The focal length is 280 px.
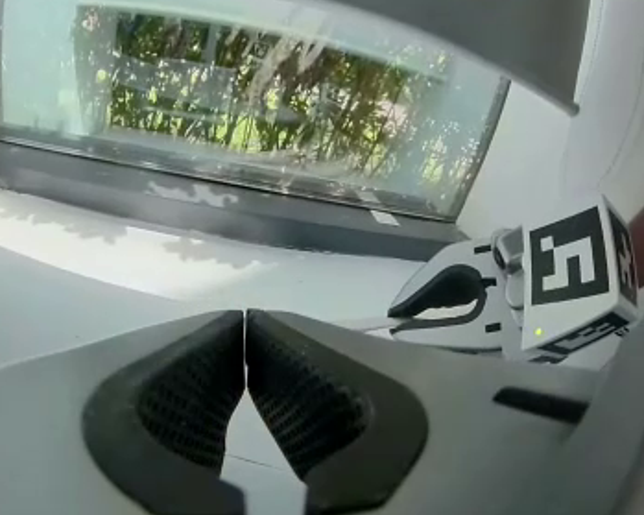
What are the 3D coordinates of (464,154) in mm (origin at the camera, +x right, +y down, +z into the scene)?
(277, -179, 501)

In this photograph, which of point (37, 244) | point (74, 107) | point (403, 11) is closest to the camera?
point (403, 11)

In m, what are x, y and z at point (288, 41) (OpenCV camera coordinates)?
(-0.035, -0.322, 0.337)

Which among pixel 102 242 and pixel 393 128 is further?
pixel 393 128

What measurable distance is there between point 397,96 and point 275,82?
20.8 centimetres

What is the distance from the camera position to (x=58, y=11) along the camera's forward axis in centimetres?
21.6

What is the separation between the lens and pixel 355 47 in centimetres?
35.9

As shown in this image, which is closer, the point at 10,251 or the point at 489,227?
the point at 10,251

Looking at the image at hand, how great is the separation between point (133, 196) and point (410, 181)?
0.471 metres

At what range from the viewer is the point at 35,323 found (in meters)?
0.175

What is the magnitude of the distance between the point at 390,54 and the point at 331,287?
0.367 meters

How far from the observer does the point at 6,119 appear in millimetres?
292

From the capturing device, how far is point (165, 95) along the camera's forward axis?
0.355 meters

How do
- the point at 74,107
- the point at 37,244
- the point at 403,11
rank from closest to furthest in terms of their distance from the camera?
1. the point at 403,11
2. the point at 37,244
3. the point at 74,107

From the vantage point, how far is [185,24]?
291mm

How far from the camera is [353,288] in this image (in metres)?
0.385

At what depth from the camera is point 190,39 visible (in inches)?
12.14

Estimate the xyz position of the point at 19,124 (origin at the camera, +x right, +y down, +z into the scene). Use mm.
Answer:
(-609, -232, 308)

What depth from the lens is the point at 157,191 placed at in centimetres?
32.7

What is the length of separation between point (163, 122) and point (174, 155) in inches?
2.49

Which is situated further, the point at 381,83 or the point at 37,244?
the point at 381,83

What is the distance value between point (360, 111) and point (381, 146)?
0.241 ft

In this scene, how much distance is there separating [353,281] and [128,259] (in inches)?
11.42
